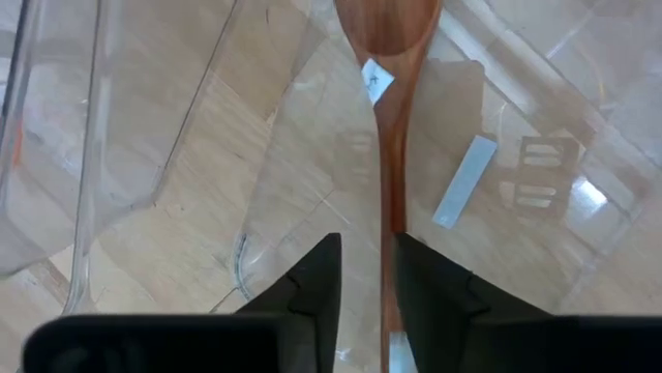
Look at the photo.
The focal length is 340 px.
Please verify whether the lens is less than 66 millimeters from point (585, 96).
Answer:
No
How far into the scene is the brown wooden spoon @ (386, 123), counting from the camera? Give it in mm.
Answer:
136
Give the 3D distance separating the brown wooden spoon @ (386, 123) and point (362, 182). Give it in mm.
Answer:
29
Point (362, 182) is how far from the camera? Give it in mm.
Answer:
148
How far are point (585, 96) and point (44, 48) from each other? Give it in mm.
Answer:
265
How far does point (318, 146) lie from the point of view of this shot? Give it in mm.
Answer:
150
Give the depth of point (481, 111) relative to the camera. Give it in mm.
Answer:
127
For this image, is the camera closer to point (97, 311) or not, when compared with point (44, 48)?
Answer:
No
